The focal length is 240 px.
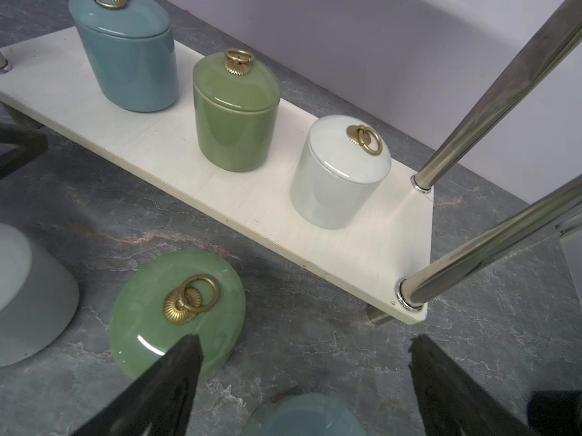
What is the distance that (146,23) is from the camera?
0.21 m

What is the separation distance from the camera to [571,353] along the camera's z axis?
32.5 centimetres

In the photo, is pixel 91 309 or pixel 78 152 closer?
pixel 91 309

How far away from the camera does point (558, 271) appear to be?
40.5 centimetres

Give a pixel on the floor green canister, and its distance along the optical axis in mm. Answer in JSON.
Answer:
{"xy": [164, 313], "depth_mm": 153}

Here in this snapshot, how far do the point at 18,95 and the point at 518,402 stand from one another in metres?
0.60

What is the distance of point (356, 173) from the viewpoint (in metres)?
0.18

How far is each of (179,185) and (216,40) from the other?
16.79 inches

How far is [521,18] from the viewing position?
0.34 metres

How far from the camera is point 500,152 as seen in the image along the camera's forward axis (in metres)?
0.46

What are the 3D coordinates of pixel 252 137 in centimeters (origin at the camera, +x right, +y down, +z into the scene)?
(-3.4, -6.9, 22.5)

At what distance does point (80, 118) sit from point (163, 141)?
7.7cm

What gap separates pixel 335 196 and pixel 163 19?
0.718 ft

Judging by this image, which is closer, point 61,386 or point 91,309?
point 61,386

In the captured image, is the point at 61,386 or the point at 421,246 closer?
the point at 61,386

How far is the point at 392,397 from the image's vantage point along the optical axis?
24.6cm

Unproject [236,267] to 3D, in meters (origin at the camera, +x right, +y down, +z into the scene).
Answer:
(-0.059, 0.050, 0.275)

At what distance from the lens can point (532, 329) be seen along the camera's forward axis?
12.96 inches
